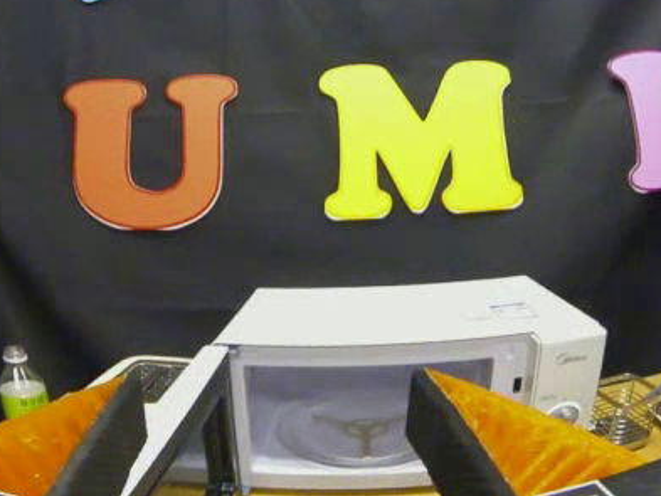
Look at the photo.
Estimate the camera's range to the spot at <165, 19>.
1) 182.9 cm 2) 84.8 cm

2)

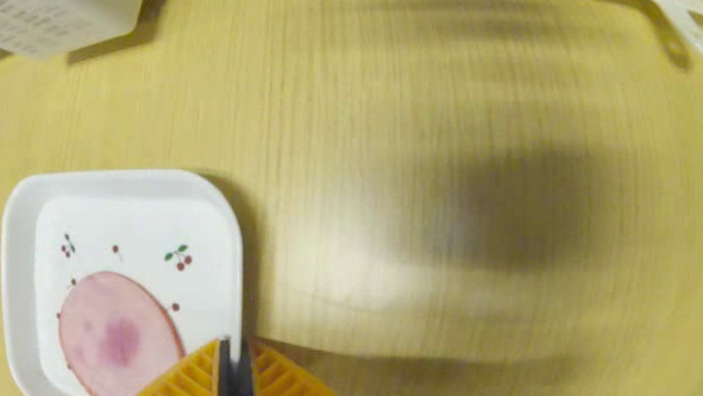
Estimate the camera's range to the spot at <179, 96>.
1) 8.2 cm 2) 27.4 cm 3) 50.2 cm 4) 14.9 cm

4)

